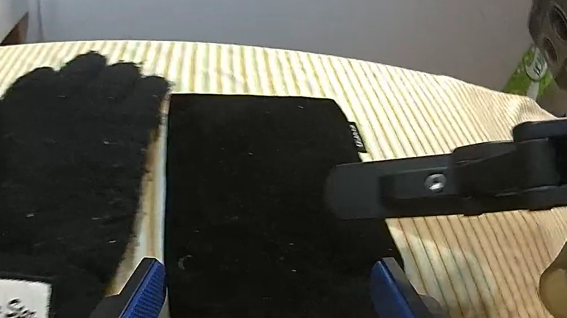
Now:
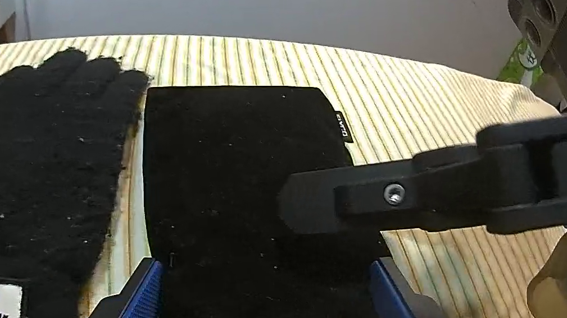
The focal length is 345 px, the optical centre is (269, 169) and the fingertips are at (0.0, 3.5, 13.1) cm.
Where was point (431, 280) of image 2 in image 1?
[437, 282]
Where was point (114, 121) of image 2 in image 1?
[136, 125]
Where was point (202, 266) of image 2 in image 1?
[220, 271]
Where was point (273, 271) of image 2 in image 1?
[290, 274]
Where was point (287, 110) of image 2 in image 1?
[304, 120]
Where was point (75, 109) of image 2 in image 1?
[96, 112]
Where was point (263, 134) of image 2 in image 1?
[283, 143]
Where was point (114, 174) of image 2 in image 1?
[138, 176]
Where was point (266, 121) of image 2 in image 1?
[282, 132]
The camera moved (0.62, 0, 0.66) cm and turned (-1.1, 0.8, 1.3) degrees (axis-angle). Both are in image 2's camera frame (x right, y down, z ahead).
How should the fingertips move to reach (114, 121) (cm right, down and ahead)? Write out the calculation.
In image 1: (136, 125)
Lens distortion: too large to triangulate
Estimated depth: about 14.7 cm
Right of the camera: about -7.2 cm
Down from the camera: about -2.2 cm
Offset = (right, down, depth) - fingertips = (-7.2, -2.2, 14.7) - (0.0, 3.5, 13.1) = (-7.2, -5.7, 1.6) cm
Between the fingers? no
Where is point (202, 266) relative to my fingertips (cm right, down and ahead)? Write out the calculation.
In image 1: (220, 271)
Lens distortion: too large to triangulate
Estimated depth: about 11.6 cm
Right of the camera = (x - centre x) * depth / focal length = (202 - 269) * 11.6 / 345 = -2.3 cm
Down from the camera = (y - centre y) * depth / focal length = (266 - 169) * 11.6 / 345 = 3.3 cm
Offset = (right, down, depth) - fingertips = (-2.3, 3.3, 11.6) - (0.0, 3.5, 13.1) = (-2.3, -0.2, -1.5) cm
Between the fingers? maybe
